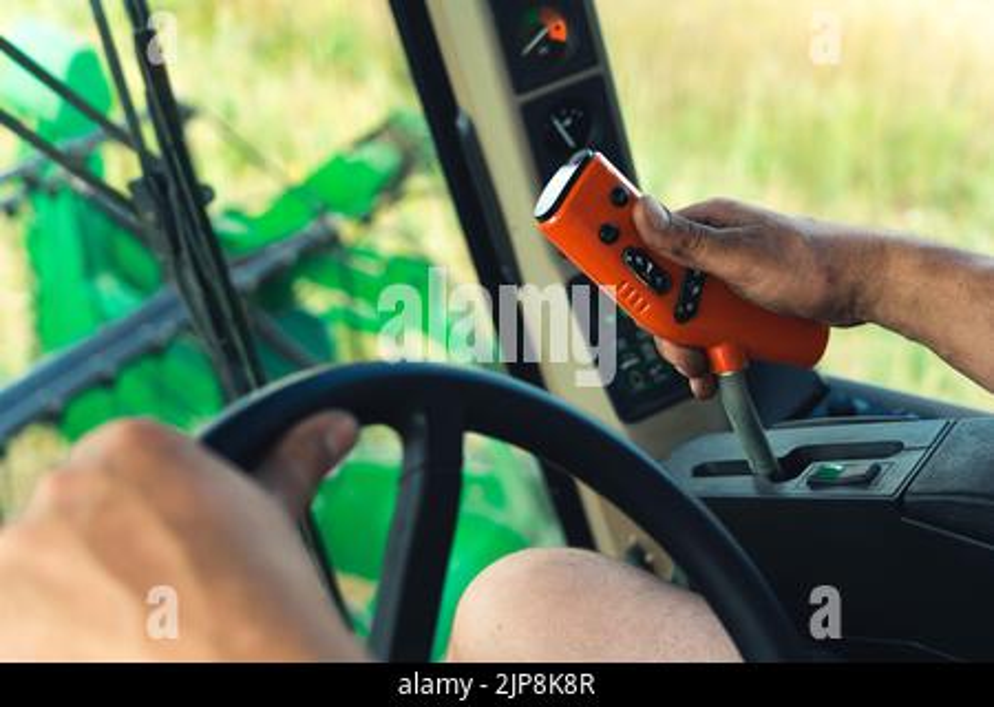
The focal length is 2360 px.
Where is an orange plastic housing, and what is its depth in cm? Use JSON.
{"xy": [615, 235], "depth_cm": 141.3}
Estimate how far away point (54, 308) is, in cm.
189.5
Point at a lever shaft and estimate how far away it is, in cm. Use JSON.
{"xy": [747, 425], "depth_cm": 155.4}
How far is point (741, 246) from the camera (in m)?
1.466
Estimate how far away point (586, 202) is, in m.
1.406
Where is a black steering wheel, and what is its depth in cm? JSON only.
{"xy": [440, 482], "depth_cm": 114.8}
